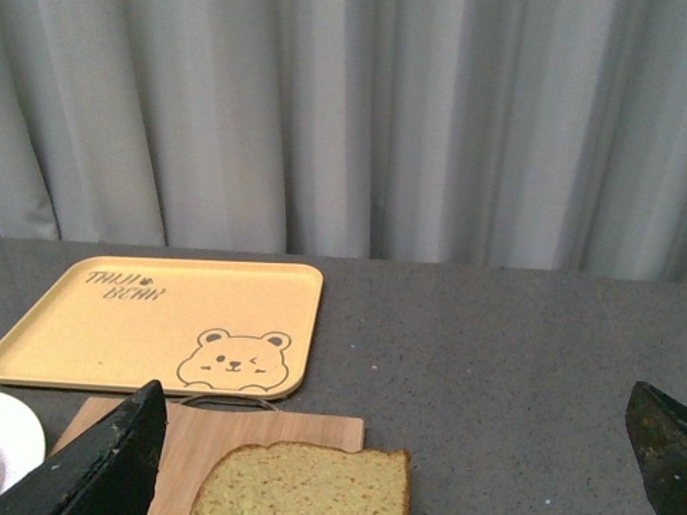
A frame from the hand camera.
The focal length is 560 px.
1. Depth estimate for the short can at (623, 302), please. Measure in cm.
I can't see the short can here.
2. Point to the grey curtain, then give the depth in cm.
(338, 82), 61.5 centimetres
